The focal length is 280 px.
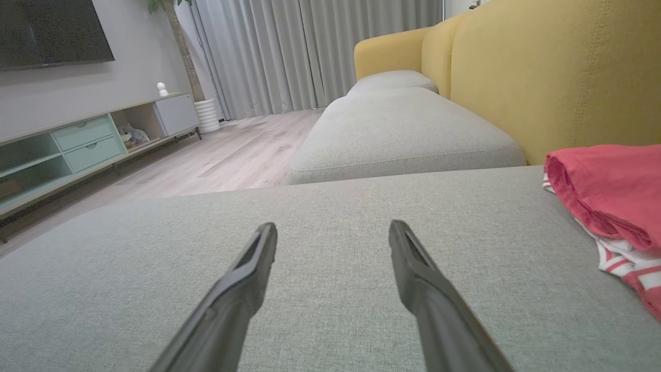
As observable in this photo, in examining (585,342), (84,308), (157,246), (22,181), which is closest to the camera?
(585,342)

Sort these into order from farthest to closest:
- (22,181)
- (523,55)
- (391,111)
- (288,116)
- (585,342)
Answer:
(288,116)
(22,181)
(391,111)
(523,55)
(585,342)

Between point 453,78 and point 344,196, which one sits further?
point 453,78

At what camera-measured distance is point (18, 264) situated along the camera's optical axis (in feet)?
1.217

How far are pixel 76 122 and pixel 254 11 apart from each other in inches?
98.03

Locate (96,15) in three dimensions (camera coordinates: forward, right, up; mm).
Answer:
(2279, -1908, 1394)

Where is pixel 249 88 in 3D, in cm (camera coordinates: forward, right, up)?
(388.3, -109.2, 132.3)

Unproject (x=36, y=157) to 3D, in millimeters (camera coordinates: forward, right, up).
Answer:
(1648, -1803, 178)

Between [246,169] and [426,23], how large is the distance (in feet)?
8.941

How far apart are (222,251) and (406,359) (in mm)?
216

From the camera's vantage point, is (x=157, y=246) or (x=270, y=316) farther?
(x=157, y=246)

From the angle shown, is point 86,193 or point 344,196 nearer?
point 344,196

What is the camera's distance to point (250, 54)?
12.169 ft

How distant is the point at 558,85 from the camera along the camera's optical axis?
51.9cm

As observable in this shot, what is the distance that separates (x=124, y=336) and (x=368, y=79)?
2.387 meters

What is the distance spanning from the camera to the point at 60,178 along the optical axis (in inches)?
68.17

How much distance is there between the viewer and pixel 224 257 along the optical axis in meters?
0.286

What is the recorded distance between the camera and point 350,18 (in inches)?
131.68

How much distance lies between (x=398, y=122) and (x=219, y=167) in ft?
5.168

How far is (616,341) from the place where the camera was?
153 millimetres

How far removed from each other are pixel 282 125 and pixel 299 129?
1.341ft

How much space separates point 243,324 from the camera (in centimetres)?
7.2

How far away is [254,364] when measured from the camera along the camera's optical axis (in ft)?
0.585
